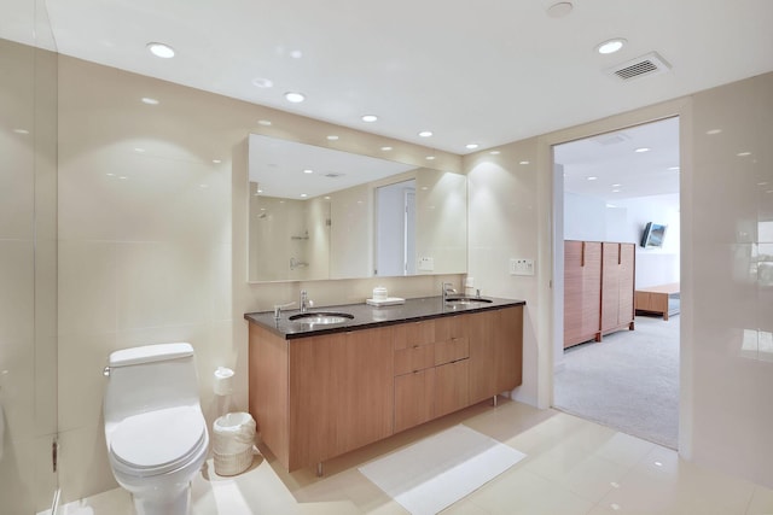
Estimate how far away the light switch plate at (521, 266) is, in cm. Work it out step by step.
Edge pixels: (509, 266), (534, 266)
Physical size ≈ 21.8 cm
Size in the image = 534 - 509 = 25 px
Focal length ≈ 370 px
Depth = focal length * physical size / size in the image = 370 * 21.8 / 25 = 322.6 cm
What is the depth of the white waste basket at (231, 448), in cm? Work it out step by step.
Edge pixels: (235, 412), (234, 475)
Physical size ≈ 37.4 cm
Size in the image = sqrt((235 - 234)^2 + (475 - 412)^2) = 63 px
Depth = focal length * physical size / size in the image = 370 * 37.4 / 63 = 219.7 cm
